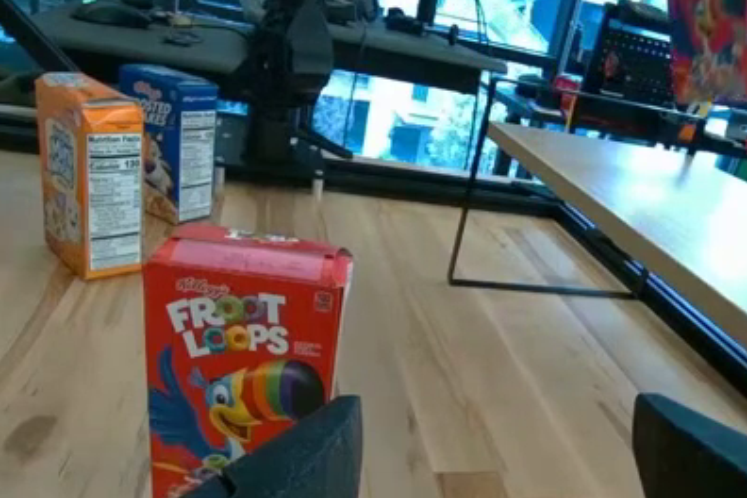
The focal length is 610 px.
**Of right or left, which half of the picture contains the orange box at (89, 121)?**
left

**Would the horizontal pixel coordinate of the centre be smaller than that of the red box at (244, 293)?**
no

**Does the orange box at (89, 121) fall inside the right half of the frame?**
no

